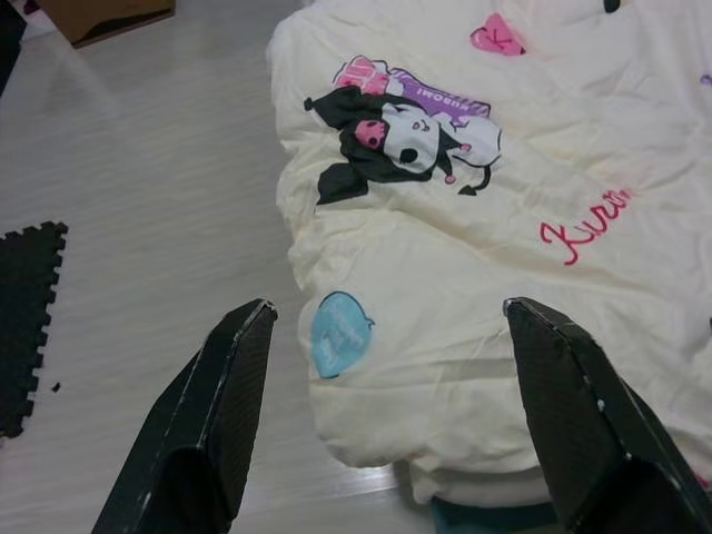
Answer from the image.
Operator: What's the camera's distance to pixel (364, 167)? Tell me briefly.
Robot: Depth: 513 mm.
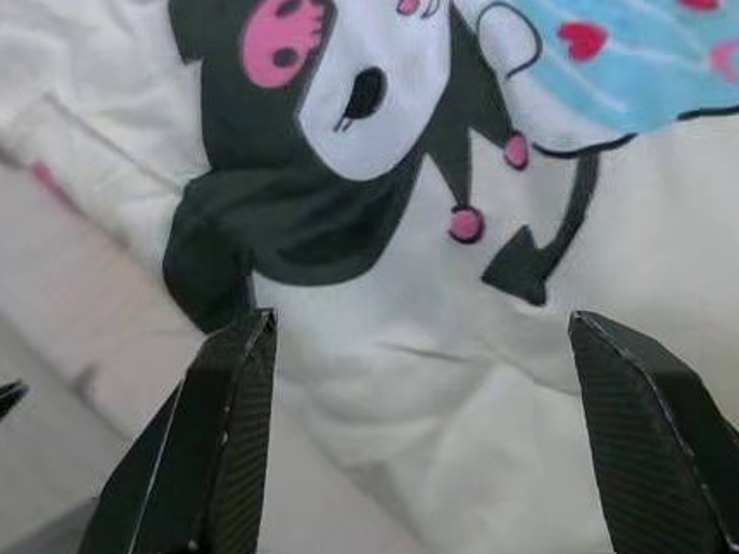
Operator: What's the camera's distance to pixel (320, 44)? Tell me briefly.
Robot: Depth: 248 mm.
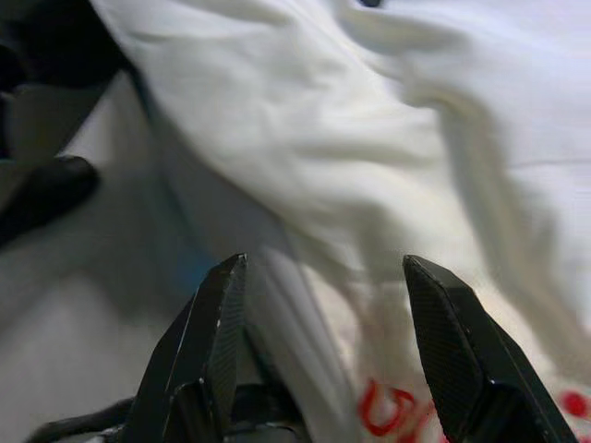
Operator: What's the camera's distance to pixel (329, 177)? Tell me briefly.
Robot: Depth: 123 mm.
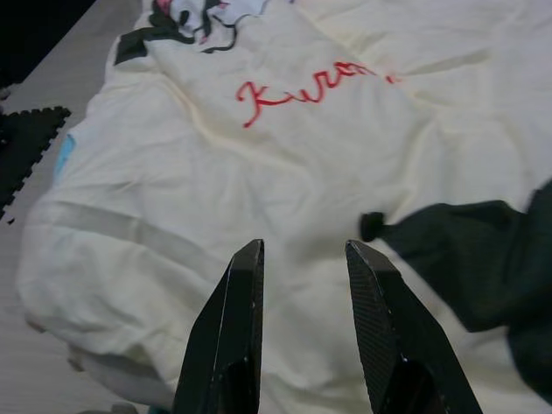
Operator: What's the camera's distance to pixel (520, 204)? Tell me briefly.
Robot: Depth: 174 mm.
